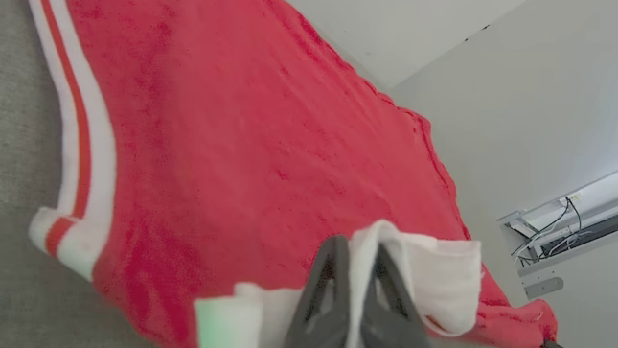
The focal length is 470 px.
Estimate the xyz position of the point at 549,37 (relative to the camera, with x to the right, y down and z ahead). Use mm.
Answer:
(403, -230, 756)

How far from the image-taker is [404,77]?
0.819 metres

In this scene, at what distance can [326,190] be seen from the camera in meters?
0.296

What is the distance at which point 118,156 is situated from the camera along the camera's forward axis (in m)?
0.190

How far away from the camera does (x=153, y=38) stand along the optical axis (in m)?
0.225

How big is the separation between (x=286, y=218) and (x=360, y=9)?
1.683 ft

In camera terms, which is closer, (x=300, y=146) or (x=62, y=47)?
(x=62, y=47)

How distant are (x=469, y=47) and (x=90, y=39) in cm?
67.4

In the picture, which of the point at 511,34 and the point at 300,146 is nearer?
the point at 300,146

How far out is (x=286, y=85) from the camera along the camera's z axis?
315mm

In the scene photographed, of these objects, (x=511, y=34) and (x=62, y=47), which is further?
(x=511, y=34)

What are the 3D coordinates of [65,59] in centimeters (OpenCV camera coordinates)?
(-9.9, -4.7, 20.1)

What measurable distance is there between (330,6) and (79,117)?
534 mm

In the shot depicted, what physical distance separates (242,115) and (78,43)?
86mm

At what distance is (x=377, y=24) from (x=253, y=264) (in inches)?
22.98

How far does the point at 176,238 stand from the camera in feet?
0.620

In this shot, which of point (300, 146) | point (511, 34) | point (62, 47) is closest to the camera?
point (62, 47)

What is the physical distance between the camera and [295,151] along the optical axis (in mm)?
288

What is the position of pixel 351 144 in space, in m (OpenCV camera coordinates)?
(0.032, -0.023, 0.354)

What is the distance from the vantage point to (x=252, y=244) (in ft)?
0.711

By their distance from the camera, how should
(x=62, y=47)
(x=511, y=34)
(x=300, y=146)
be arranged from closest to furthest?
(x=62, y=47), (x=300, y=146), (x=511, y=34)

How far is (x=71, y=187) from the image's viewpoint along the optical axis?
0.590 feet

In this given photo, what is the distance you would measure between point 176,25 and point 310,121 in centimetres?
11.1
